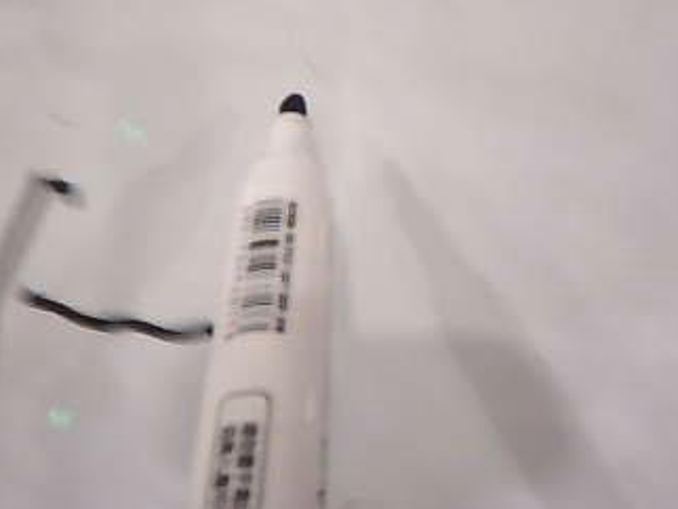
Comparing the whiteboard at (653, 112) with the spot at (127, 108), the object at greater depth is the spot at (127, 108).
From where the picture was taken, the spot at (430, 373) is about 7.6 inches away.
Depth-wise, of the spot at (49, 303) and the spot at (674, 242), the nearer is the spot at (674, 242).
